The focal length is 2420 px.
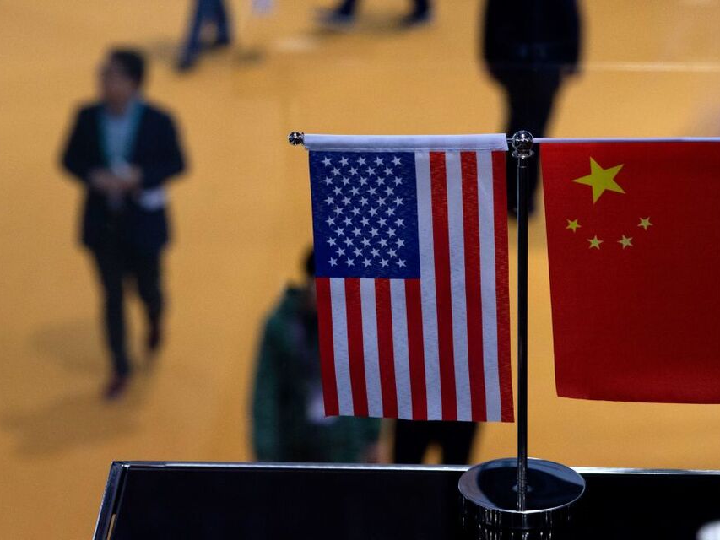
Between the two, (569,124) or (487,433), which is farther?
(569,124)

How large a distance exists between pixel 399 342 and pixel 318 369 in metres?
3.31

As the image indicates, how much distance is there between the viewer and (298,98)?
52.9ft

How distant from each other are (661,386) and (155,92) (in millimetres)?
11285

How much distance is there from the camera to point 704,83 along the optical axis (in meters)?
14.7

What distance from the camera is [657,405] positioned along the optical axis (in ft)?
32.7

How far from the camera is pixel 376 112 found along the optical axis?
1478 cm

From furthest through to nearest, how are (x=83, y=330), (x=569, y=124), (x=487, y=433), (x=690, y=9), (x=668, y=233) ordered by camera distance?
1. (x=690, y=9)
2. (x=569, y=124)
3. (x=83, y=330)
4. (x=487, y=433)
5. (x=668, y=233)

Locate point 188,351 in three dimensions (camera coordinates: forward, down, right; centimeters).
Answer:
(1106, 37, -78)

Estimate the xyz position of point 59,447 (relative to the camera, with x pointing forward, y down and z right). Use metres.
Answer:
(10.03, 0.74, -1.25)

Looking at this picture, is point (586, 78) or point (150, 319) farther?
point (586, 78)

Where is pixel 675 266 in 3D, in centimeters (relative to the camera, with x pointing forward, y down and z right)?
(509, -1, 67)

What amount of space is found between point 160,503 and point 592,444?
4.61m

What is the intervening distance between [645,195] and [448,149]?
42 centimetres

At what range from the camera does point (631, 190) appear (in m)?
4.96

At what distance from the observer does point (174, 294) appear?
11814 mm

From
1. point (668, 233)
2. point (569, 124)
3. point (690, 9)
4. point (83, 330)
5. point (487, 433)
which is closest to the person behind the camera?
point (668, 233)

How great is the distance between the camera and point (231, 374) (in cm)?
1071

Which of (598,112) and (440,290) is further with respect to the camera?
(598,112)

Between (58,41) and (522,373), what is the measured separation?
1236 centimetres

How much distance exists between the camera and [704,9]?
16.2m

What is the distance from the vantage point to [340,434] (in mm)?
8633

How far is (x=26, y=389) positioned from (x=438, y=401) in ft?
18.2
